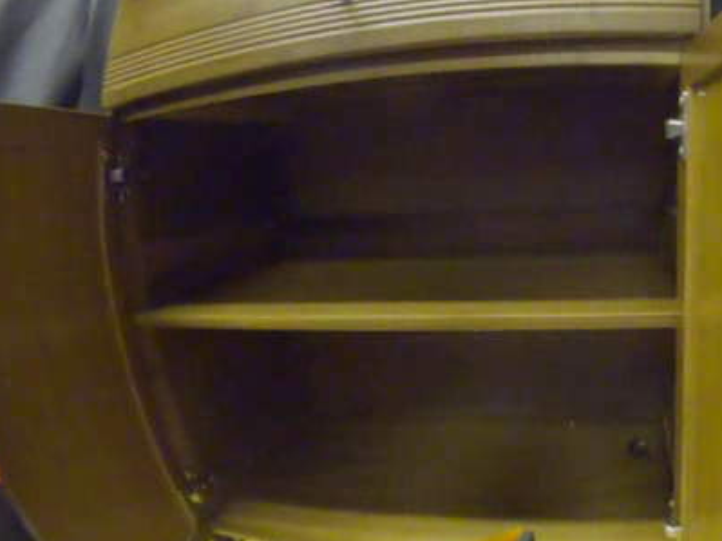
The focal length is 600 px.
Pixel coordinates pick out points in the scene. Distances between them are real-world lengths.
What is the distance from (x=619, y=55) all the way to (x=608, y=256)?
299 millimetres

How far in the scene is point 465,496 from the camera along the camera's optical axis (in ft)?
1.848

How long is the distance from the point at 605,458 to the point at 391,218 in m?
0.408

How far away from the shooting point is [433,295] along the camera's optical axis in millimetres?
493

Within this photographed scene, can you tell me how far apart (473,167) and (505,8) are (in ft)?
1.054

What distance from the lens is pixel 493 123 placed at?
0.646 m

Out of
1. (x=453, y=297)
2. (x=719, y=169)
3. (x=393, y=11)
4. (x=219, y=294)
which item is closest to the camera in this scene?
(x=719, y=169)

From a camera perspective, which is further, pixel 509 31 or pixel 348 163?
pixel 348 163

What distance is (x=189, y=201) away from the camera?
608mm

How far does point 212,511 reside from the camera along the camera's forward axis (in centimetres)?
55.9

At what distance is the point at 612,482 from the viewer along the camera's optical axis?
20.80 inches

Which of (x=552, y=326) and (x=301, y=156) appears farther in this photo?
(x=301, y=156)

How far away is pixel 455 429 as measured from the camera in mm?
709

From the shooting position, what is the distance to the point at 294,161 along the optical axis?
0.759 metres

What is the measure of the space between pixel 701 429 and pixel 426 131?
0.501 metres

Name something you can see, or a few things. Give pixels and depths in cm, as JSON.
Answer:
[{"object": "shoe cabinet", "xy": [424, 178], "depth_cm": 69.1}]

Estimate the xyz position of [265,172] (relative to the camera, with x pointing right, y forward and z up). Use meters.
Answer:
(-0.134, 0.745, 0.136)

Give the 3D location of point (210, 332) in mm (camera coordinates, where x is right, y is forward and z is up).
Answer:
(-172, 627, -69)
